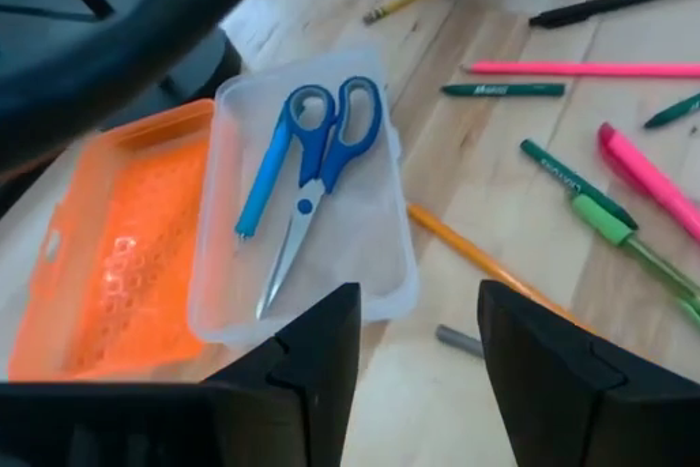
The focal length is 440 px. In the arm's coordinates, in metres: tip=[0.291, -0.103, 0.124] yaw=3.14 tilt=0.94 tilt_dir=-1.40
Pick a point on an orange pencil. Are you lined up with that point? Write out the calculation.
Orange pencil: pixel (467, 249)
Spot straight below the gripper: (464, 407)
Gap right in the picture ≈ 0.011 m
Gap up in the picture ≈ 0.086 m
Picture right, in the arm's axes = (cos(yaw), sin(yaw)) = (cos(3.14), sin(3.14)) = (-1.000, 0.002)
Picture up, in the arm's axes = (-sin(yaw), cos(yaw)) = (-0.002, -1.000)
Move = gap right · picture right + gap up · picture up = 0.011 · (-1.000, 0.002) + 0.086 · (-0.002, -1.000) = (-0.011, -0.086) m
Target = tip + move = (0.291, -0.103) + (-0.011, -0.086) = (0.280, -0.189) m
Distance to move = √((-0.011)² + (-0.086)²) = 0.087 m
Lined up (within 0.02 m)? 0.087 ≥ 0.02, so no
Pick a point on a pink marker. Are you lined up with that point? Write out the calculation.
Pink marker: pixel (631, 165)
Spot straight below the gripper: (464, 407)
Gap right in the picture ≈ 0.109 m
Gap up in the picture ≈ 0.123 m
Picture right, in the arm's axes = (cos(yaw), sin(yaw)) = (cos(3.14), sin(3.14)) = (-1.000, 0.002)
Picture up, in the arm's axes = (-sin(yaw), cos(yaw)) = (-0.002, -1.000)
Move = gap right · picture right + gap up · picture up = 0.109 · (-1.000, 0.002) + 0.123 · (-0.002, -1.000) = (-0.109, -0.123) m
Target = tip + move = (0.291, -0.103) + (-0.109, -0.123) = (0.182, -0.226) m
Distance to move = √((-0.109)² + (-0.123)²) = 0.164 m
Lined up (within 0.02 m)? 0.164 ≥ 0.02, so no
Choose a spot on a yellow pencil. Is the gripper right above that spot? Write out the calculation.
Yellow pencil: pixel (398, 2)
Spot straight below the gripper: (464, 407)
Gap right in the picture ≈ -0.025 m
Gap up in the picture ≈ 0.355 m
Picture right, in the arm's axes = (cos(yaw), sin(yaw)) = (cos(3.14), sin(3.14)) = (-1.000, 0.002)
Picture up, in the arm's axes = (-sin(yaw), cos(yaw)) = (-0.002, -1.000)
Move = gap right · picture right + gap up · picture up = -0.025 · (-1.000, 0.002) + 0.355 · (-0.002, -1.000) = (0.024, -0.355) m
Target = tip + move = (0.291, -0.103) + (0.024, -0.355) = (0.315, -0.458) m
Distance to move = √(0.024² + (-0.355)²) = 0.356 m
Lined up (within 0.02 m)? 0.356 ≥ 0.02, so no
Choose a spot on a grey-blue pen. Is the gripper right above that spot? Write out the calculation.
Grey-blue pen: pixel (277, 151)
Spot straight below the gripper: (464, 407)
Gap right in the picture ≈ -0.117 m
Gap up in the picture ≈ 0.179 m
Picture right, in the arm's axes = (cos(yaw), sin(yaw)) = (cos(3.14), sin(3.14)) = (-1.000, 0.002)
Picture up, in the arm's axes = (-sin(yaw), cos(yaw)) = (-0.002, -1.000)
Move = gap right · picture right + gap up · picture up = -0.117 · (-1.000, 0.002) + 0.179 · (-0.002, -1.000) = (0.117, -0.179) m
Target = tip + move = (0.291, -0.103) + (0.117, -0.179) = (0.408, -0.282) m
Distance to move = √(0.117² + (-0.179)²) = 0.214 m
Lined up (within 0.02 m)? 0.214 ≥ 0.02, so no
